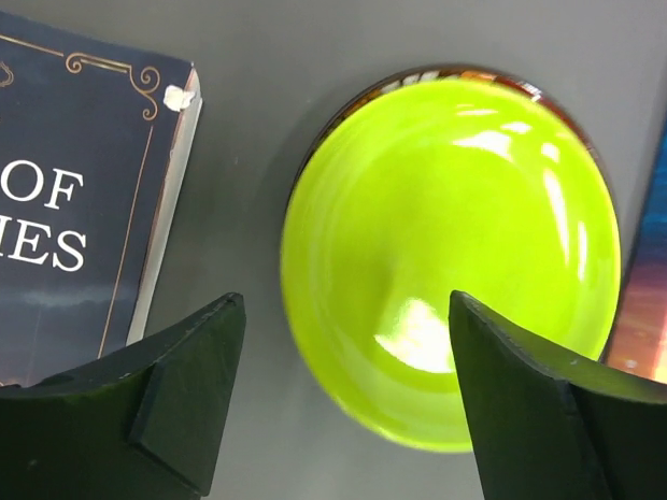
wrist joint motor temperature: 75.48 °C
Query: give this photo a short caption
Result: gripper above a green plate
Query: Checking: how far is the point at (466, 71) from my camera right now? No need to be exact. Say it as you would aloud.
Result: eighteen centimetres
Query: How far does pixel (636, 327) lie from the point of view of this shot? No need to be exact. Say it as you would aloud.
Result: twenty-one centimetres
Query: The dark book at (68, 205) further away than pixel (227, 446)? Answer yes or no.
Result: no
Query: I want the one farther from the camera, pixel (522, 15) or pixel (152, 37).
Result: pixel (522, 15)
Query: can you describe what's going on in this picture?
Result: two black gripper fingers reach in from the bottom over a shiny lime green plate on a grey surface. a dark book with white lettering is on the left, and something with a blue and orange surface is partly visible on the right edge.
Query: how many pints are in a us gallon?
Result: there are 8 pints in a us gallon.
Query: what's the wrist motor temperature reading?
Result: the wrist joint motor is at 75.48 °C.
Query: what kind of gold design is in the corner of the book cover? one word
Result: swirls
